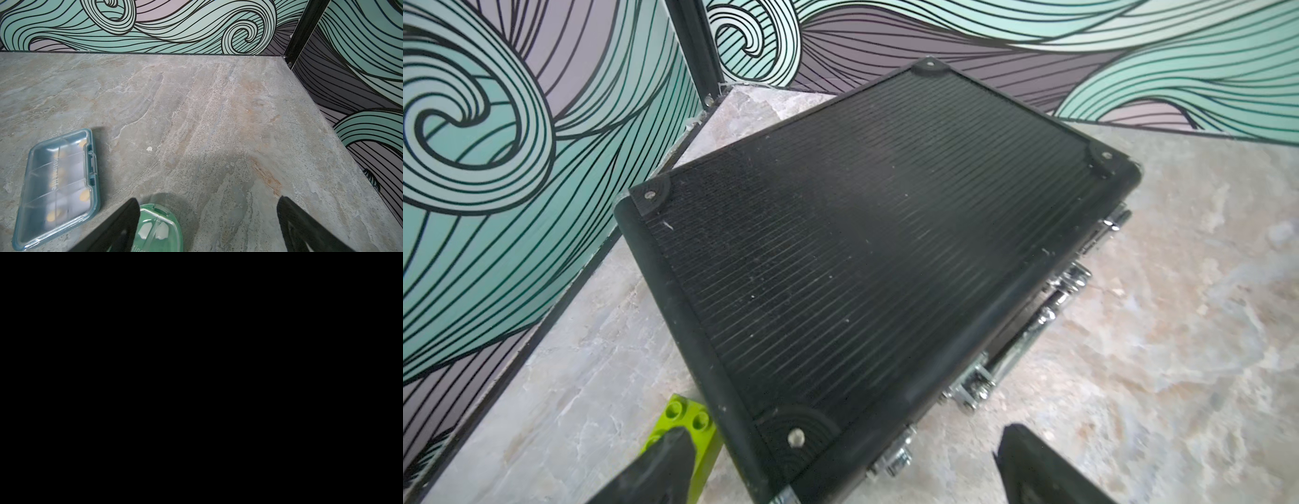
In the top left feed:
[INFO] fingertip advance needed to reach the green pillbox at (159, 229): 0.02 m.
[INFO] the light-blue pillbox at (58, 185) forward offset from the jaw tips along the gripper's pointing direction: 0.06 m.
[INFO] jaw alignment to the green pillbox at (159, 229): 0.05 m left and 0.07 m down.
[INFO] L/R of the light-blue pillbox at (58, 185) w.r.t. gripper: Left.
